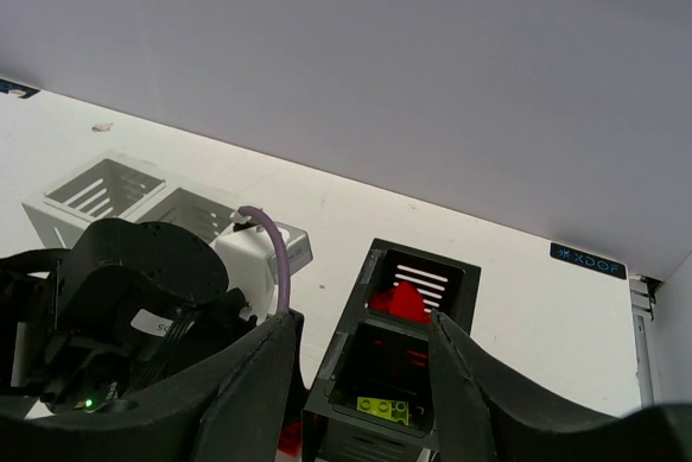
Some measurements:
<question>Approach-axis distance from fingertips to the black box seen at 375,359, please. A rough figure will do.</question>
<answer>12 cm</answer>
